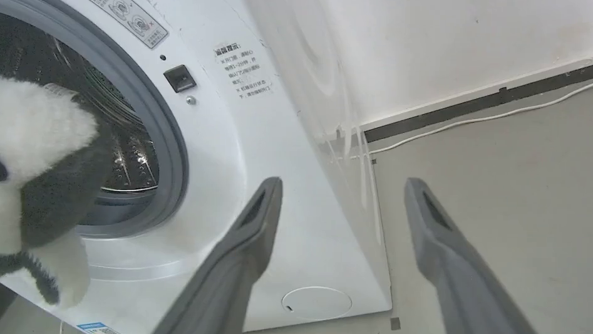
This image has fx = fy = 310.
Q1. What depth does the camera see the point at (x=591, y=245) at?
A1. approximately 446 mm

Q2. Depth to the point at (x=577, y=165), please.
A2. approximately 559 mm

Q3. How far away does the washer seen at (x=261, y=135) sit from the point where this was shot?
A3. approximately 304 mm

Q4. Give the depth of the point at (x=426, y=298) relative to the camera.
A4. approximately 511 mm

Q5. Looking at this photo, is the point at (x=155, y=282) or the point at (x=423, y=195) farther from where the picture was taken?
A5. the point at (x=155, y=282)

